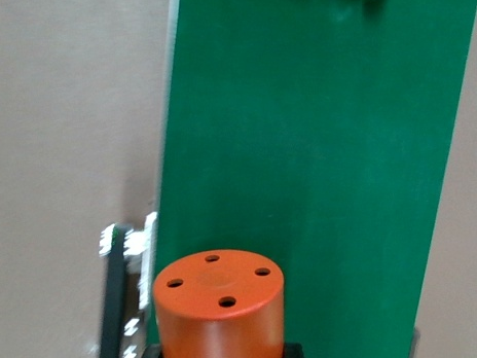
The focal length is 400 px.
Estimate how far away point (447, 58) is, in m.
0.199
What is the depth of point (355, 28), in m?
0.189
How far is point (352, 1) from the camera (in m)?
0.186
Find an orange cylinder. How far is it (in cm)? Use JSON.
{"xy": [218, 297], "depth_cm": 12.6}
